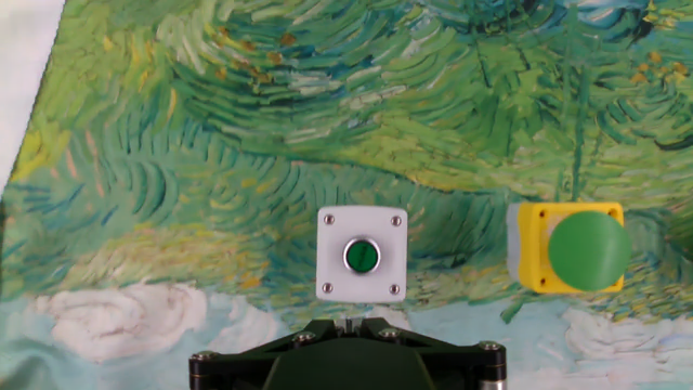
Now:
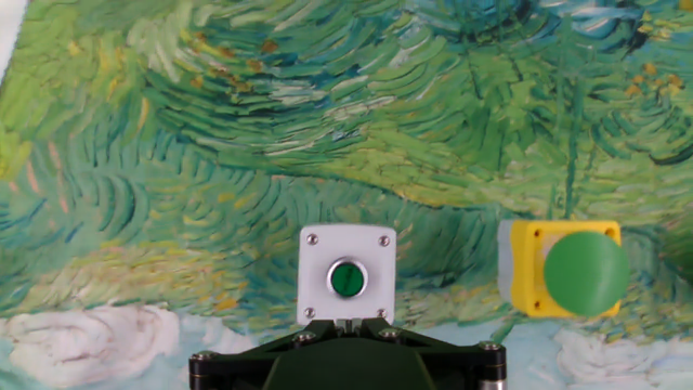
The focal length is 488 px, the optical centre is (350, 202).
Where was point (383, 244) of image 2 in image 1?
[396, 224]
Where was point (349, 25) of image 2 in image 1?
[362, 18]
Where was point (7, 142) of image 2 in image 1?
[48, 131]
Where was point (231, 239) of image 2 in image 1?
[253, 222]
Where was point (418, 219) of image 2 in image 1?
[430, 203]
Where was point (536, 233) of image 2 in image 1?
[541, 214]
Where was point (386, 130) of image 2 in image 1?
[398, 118]
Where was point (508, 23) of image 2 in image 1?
[515, 14]
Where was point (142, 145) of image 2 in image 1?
[171, 133]
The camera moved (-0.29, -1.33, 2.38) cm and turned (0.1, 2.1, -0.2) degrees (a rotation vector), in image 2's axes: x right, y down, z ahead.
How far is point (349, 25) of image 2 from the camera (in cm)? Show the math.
Match in image 1: (362, 18)
Lens distortion: small
Without the rotation = (362, 18) rotated by (-0.1, -2.1, 0.2) degrees = (345, 19)
Disparity in y = 19 − 25 = -6 px, too small to triangulate
Depth ≈ 41.2 cm
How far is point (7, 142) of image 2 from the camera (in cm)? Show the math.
Match in image 1: (48, 131)
Lens distortion: small
Without the rotation = (48, 131) rotated by (-0.1, -2.1, 0.2) degrees = (23, 129)
Disparity in x = 23 − 7 = 16 px
Pixels from centre = 23 − 350 = -327 px
Depth = (focal length × move right − pixels from centre × move ahead) ÷ disparity = (488 × (-0.29) − (-327) × 2.38) ÷ 16 = (-141.52 − (-778.26)) ÷ 16 = 636.74 ÷ 16 = 39.8 cm
